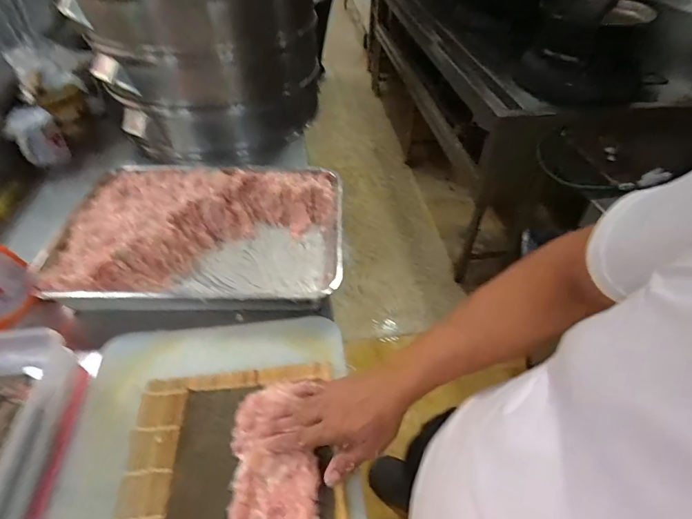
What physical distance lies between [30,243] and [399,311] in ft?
4.26

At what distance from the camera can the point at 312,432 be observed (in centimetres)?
45.4

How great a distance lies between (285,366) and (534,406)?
36.5cm

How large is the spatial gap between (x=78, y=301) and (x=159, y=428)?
0.25 m

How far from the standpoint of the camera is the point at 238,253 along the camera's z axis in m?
0.75

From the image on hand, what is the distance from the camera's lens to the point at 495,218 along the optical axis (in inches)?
64.59

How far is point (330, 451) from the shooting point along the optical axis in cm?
46.6

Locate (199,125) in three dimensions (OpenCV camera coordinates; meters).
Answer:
(-0.350, -0.319, 0.947)

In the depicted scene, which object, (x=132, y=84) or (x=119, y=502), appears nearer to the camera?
(x=119, y=502)

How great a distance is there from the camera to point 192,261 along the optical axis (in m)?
0.72

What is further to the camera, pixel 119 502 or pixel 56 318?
pixel 56 318

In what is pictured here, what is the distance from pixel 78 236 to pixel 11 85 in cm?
52.3

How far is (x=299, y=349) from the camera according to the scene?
1.921 ft

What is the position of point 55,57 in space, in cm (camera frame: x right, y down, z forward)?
(-67.9, -47.1, 93.0)

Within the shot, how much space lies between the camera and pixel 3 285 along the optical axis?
61.1 centimetres

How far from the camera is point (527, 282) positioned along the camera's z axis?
1.330 ft

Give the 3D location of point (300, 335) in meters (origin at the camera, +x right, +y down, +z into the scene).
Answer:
(-0.069, 0.114, 0.602)

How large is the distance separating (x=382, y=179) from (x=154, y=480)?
195.8cm

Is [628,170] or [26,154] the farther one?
[628,170]

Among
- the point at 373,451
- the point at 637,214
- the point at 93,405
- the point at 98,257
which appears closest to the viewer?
the point at 637,214

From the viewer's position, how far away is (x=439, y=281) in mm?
1780

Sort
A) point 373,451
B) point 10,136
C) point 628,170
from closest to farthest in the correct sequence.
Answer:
point 373,451
point 10,136
point 628,170

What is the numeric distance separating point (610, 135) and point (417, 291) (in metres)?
0.91
